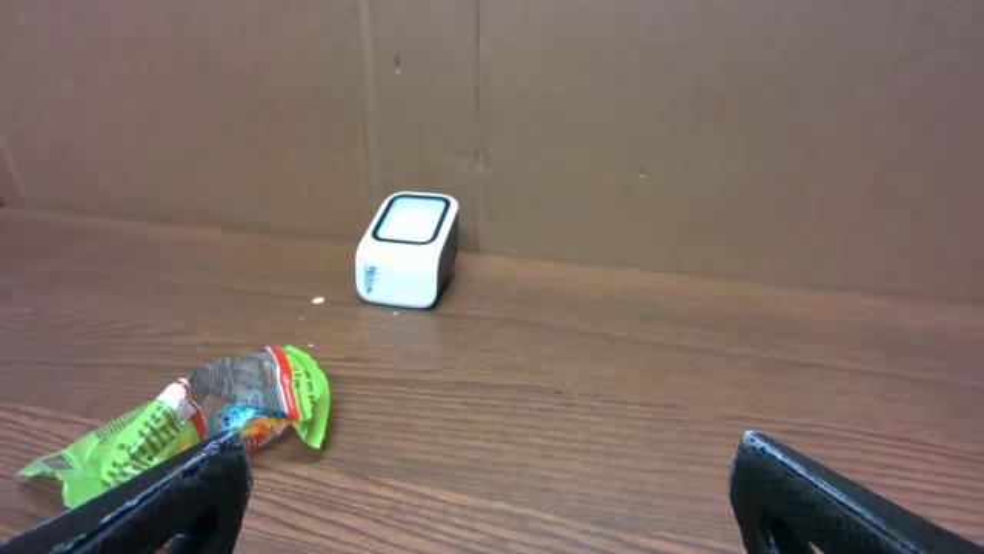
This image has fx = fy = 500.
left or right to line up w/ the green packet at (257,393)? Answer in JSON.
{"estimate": "left"}
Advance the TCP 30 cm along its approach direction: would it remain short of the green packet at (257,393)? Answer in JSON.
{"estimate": false}
